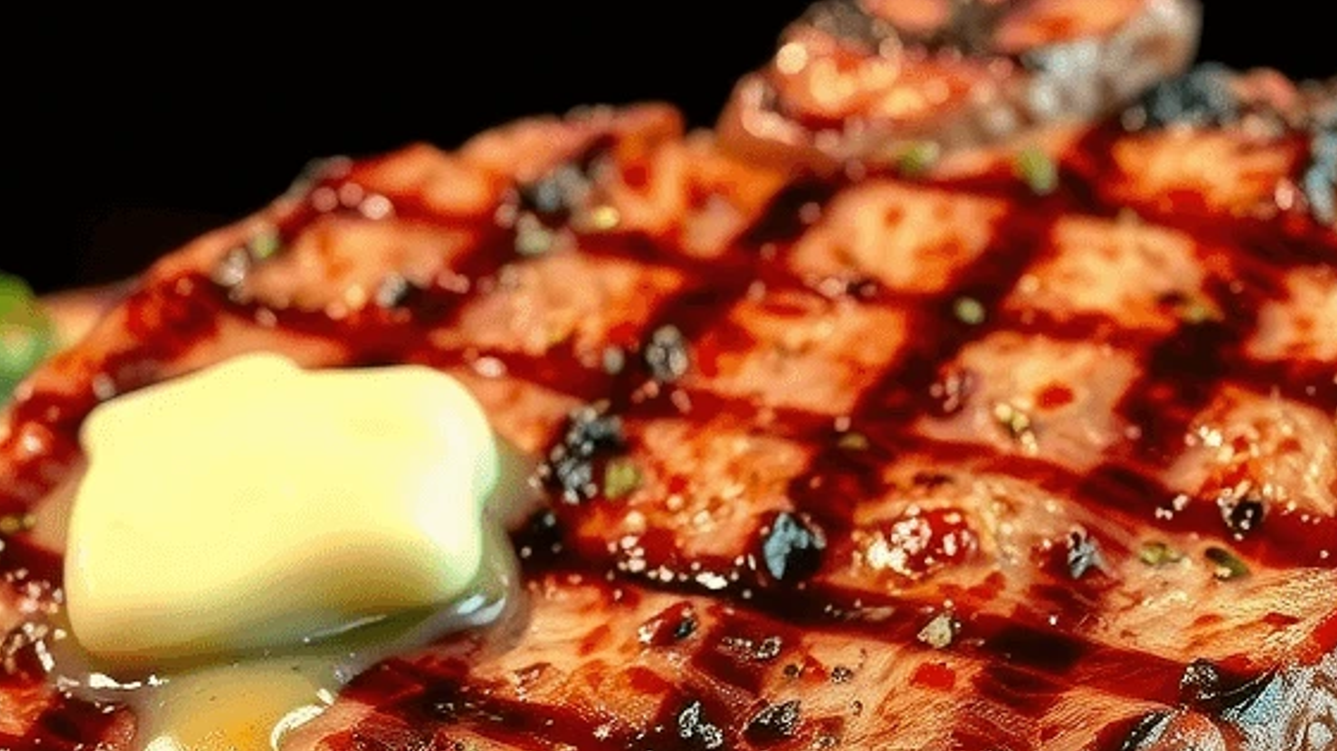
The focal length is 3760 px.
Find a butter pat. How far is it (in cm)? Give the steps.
Location: (275, 511)
Opposite edges: (65, 561), (494, 451)
Apparent span = √((494 − 65)² + (561 − 451)²) = 443 px
Actual span ≈ 5.1 cm
Depth = focal length × actual span / apparent span = 3760 × 5.1 / 443 = 43.3 cm
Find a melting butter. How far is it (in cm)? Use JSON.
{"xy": [215, 692], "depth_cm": 41.9}
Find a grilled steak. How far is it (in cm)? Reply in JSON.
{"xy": [749, 623], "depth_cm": 42.4}
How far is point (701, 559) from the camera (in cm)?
43.7
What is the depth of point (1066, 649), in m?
0.41
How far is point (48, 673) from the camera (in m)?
0.43
